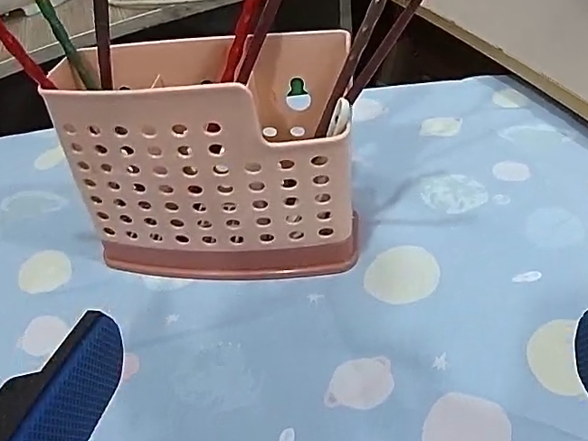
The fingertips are 177 millimetres off the tabletop.
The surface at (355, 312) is 0 millimetres above the tabletop.
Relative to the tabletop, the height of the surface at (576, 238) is 0 millimetres.
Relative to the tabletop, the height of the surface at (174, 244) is 26 millimetres.
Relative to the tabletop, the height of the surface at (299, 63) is 124 millimetres.
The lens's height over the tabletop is 283 millimetres.
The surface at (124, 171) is 88 millimetres above the tabletop.
